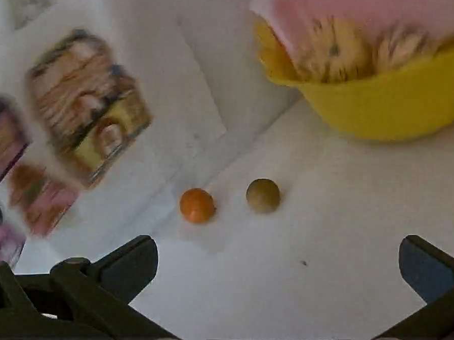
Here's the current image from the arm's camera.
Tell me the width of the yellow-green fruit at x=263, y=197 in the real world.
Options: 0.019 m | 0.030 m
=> 0.030 m
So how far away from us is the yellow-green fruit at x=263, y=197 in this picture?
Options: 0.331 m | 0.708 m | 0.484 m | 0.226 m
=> 0.331 m
